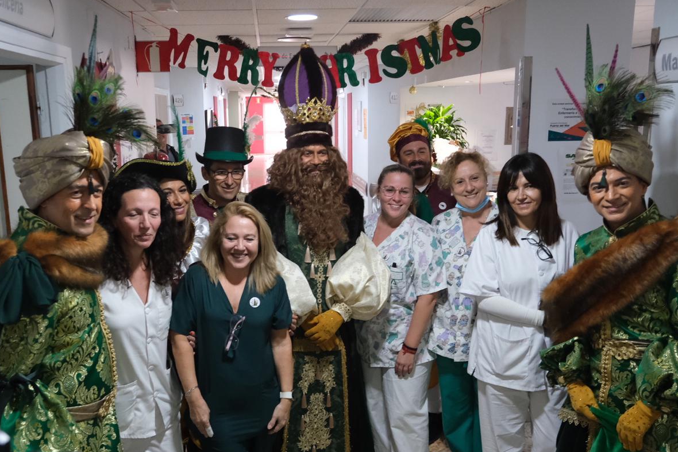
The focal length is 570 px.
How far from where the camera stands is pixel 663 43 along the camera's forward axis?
2.45 metres

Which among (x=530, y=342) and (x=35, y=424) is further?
(x=530, y=342)

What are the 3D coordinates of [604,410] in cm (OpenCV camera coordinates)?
(93, 65, 208)

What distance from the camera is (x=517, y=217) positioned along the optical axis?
2473mm

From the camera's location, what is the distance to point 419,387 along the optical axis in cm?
264

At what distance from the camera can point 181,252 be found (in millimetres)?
2177

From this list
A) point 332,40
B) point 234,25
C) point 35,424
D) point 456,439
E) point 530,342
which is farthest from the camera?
point 332,40

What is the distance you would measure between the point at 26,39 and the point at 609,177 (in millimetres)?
2383

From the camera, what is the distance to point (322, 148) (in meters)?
2.65

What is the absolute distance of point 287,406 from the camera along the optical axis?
2.21 m

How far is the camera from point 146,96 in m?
4.95

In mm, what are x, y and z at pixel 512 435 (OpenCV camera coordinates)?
(739, 896, 2492)

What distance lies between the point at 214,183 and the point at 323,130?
64 centimetres

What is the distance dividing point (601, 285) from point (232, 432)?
140 cm

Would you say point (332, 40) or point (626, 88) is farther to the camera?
point (332, 40)

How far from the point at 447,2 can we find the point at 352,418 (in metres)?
3.13

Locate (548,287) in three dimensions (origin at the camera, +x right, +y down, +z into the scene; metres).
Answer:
(0.79, 0.23, 2.23)

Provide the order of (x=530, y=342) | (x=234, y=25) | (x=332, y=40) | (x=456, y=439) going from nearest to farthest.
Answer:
(x=530, y=342), (x=456, y=439), (x=234, y=25), (x=332, y=40)

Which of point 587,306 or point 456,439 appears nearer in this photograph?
point 587,306

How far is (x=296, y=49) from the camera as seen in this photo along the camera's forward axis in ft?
25.6

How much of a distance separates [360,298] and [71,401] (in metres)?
1.19

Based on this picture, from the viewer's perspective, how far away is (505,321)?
7.97 ft

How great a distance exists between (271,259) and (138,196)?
54 centimetres
